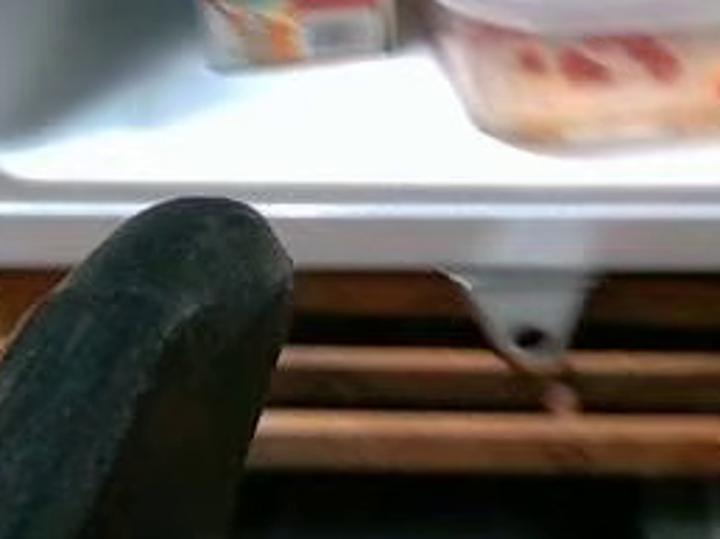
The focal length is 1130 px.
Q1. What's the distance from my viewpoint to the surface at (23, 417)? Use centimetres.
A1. 6.8 centimetres

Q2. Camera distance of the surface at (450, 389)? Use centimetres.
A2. 35.4 centimetres

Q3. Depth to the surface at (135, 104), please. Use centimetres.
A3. 41.7 centimetres

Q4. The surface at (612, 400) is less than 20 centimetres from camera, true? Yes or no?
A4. no

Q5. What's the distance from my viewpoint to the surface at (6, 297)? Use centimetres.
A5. 40.6 centimetres

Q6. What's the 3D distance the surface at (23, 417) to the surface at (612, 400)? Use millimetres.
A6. 299 millimetres

